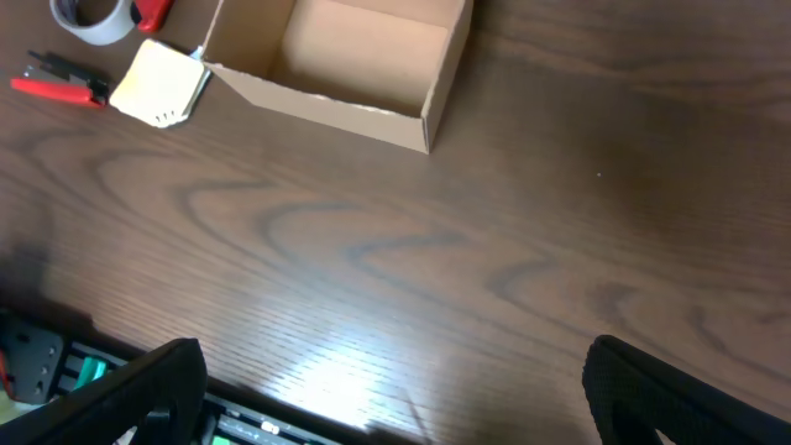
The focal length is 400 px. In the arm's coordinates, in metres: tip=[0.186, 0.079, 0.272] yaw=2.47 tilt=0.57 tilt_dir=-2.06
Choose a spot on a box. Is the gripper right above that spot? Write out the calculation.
Box: at (344, 63)
Where the gripper would land: (429, 298)
Error right in the picture ≈ -0.085 m
Error up in the picture ≈ 0.234 m
Picture right, in the arm's axes = (cos(yaw), sin(yaw)) = (cos(2.47), sin(2.47)) = (-0.783, 0.622)
Picture up, in the arm's axes = (-sin(yaw), cos(yaw)) = (-0.622, -0.783)
Move = error right × picture right + error up × picture up = -0.085 × (-0.783, 0.622) + 0.234 × (-0.622, -0.783) = (-0.079, -0.236) m
Target = tip + move = (0.186, 0.079) + (-0.079, -0.236) = (0.107, -0.157) m
Distance to move = √((-0.079)² + (-0.236)²) = 0.249 m
Lined up (within 0.02 m)? 0.249 ≥ 0.02, so no
